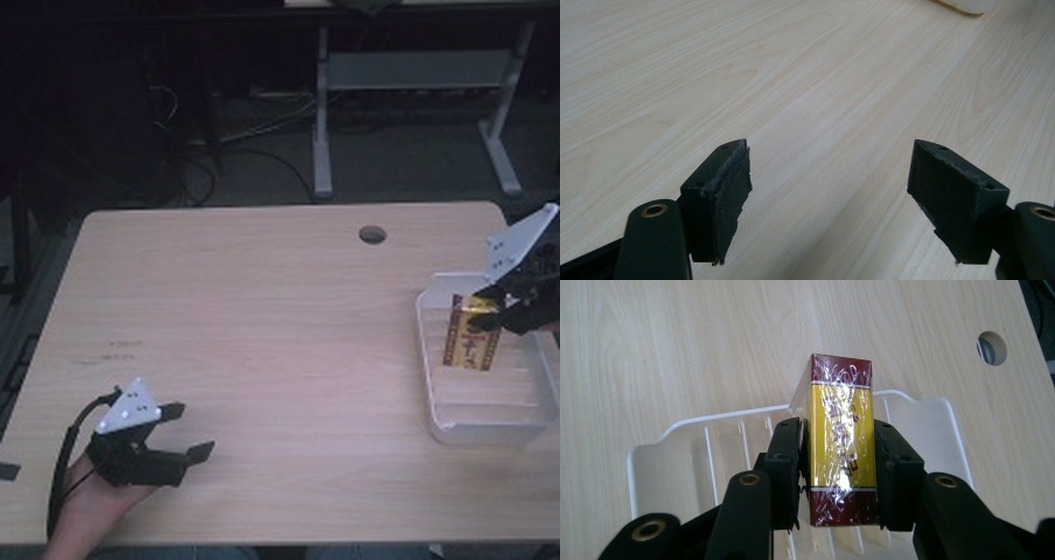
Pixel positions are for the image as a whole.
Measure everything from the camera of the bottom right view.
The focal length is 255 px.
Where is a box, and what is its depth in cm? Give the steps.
Location: (841, 440)
Edges: (834, 356), (843, 525)
Size in pixels = √((843 - 834)² + (525 - 356)²) = 169 px
True size ≈ 5.8 cm
Depth = focal length · true size / size in pixels = 255 · 5.8 / 169 = 8.8 cm
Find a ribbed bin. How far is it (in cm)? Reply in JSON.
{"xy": [677, 455], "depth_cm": 24.2}
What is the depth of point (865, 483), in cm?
8.6
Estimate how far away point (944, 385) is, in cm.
31.7
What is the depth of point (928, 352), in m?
0.319
